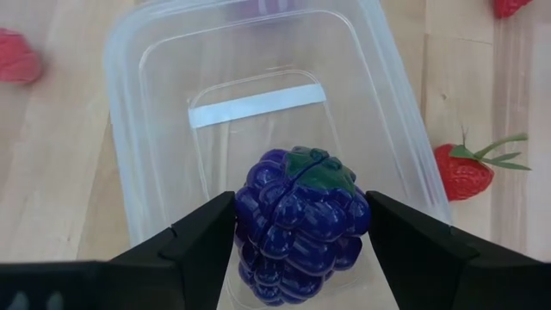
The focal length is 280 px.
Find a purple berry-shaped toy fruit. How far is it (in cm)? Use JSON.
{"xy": [303, 211], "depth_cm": 8.3}
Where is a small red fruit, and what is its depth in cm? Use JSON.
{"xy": [466, 175], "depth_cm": 14.0}
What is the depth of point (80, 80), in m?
0.164
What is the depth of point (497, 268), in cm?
5.0
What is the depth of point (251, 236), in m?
0.089
